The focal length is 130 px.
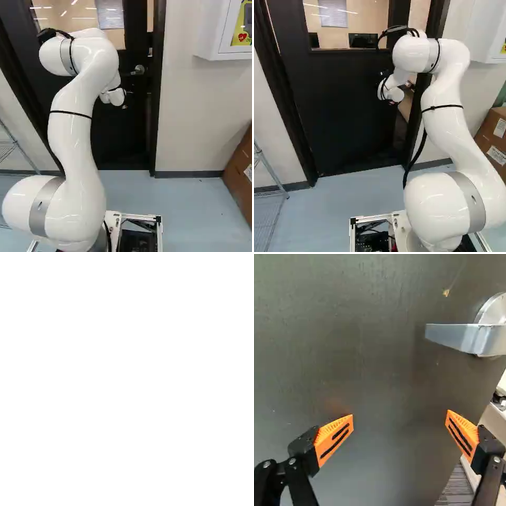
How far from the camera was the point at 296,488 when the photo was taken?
0.285 feet

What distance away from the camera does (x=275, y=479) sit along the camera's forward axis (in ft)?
0.320

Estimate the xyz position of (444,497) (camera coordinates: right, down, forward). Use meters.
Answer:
(0.422, 0.773, 0.732)

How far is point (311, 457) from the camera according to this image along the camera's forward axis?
113mm

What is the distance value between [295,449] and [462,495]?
3.697 feet

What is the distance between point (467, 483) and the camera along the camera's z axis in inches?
30.66

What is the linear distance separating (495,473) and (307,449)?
15.1cm

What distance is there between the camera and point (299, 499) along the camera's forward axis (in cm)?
8.0

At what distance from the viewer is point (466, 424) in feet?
0.422

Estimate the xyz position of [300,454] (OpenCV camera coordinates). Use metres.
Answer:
(-0.064, 0.061, 0.107)

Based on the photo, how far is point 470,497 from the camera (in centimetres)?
71.2

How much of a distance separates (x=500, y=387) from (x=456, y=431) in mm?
650

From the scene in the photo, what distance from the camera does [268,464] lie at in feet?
0.341

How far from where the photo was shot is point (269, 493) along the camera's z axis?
84 millimetres

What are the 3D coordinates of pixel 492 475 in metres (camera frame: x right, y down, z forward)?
(0.081, 0.070, 0.077)
